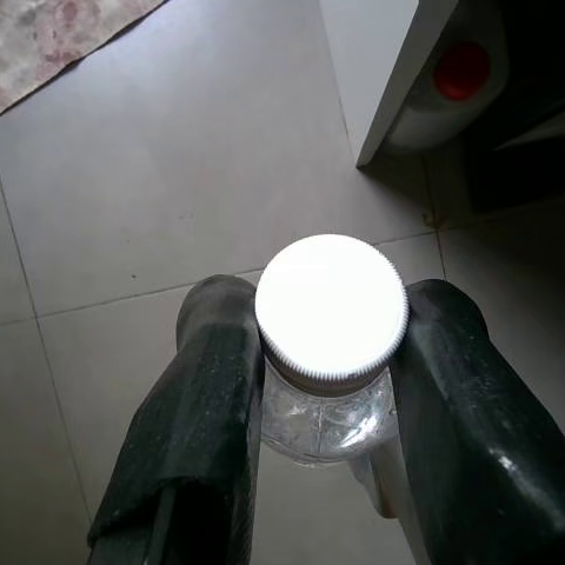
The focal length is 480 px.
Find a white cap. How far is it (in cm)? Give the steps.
Location: (332, 311)
Edge pixels: (312, 236), (354, 389)
Apparent size = sqrt((354 - 312)**2 + (389 - 236)**2) = 159 px
True size ~ 3.0 cm
Depth = focal length * true size / apparent size = 480 * 3.0 / 159 = 9.1 cm
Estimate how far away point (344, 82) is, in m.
0.521
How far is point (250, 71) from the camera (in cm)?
61.9
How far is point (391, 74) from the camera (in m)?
0.249
